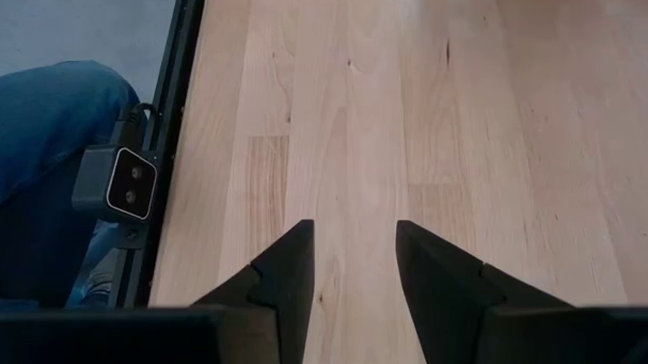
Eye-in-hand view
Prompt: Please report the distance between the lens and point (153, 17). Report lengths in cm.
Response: From where the picture was taken, point (153, 17) is about 40.9 cm away.

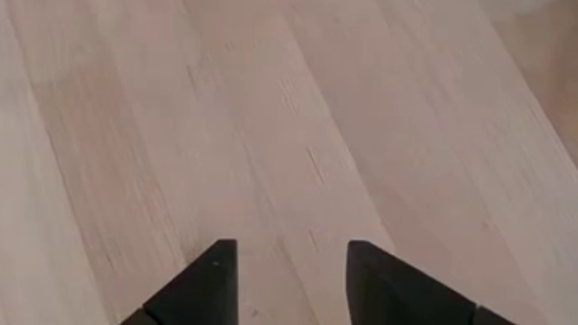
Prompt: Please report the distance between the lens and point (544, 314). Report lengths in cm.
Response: From where the picture was taken, point (544, 314) is about 24.3 cm away.

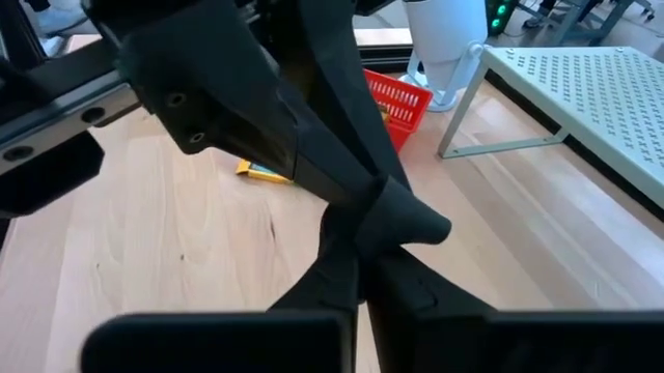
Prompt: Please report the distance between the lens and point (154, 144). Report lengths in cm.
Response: From where the picture was taken, point (154, 144) is about 40.9 cm away.

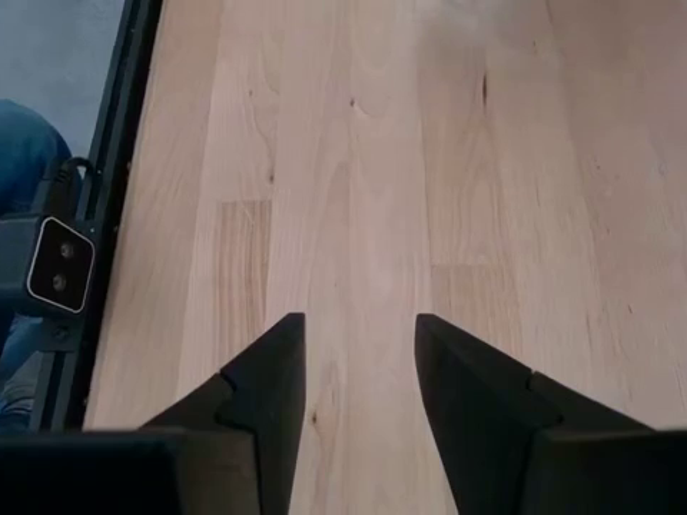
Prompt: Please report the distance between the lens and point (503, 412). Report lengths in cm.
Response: From where the picture was taken, point (503, 412) is about 6.7 cm away.

